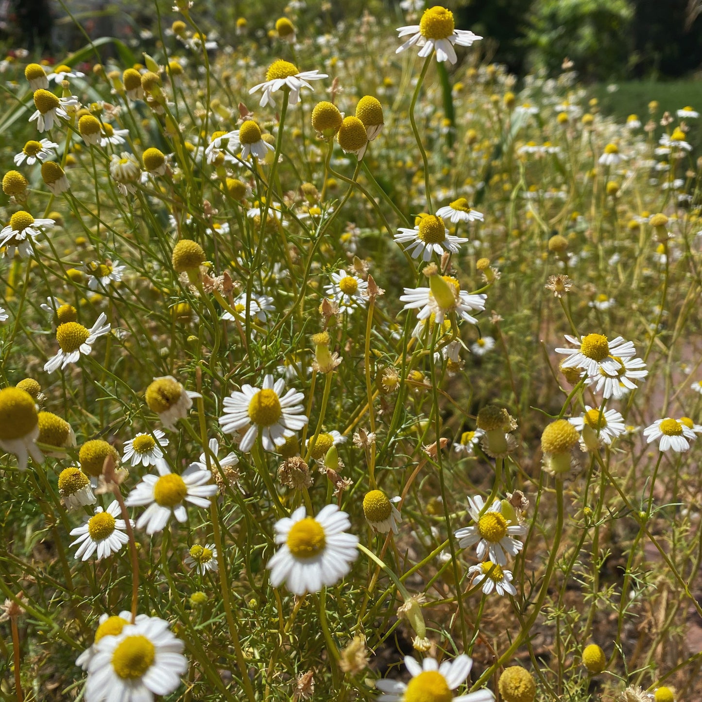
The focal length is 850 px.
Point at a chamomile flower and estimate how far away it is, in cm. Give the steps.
Pixel: (312, 550)
Edges: (274, 587), (347, 515)
Span in pixels = √((347 − 274)² + (587 − 515)²) = 103 px
Real span ≈ 2.0 cm
Depth = focal length × real span / span in pixels = 850 × 2.0 / 103 = 16.5 cm
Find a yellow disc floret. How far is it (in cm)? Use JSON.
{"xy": [133, 657], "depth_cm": 15.8}
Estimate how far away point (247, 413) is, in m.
0.191
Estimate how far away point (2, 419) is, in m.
0.170
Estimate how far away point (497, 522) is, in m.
0.206
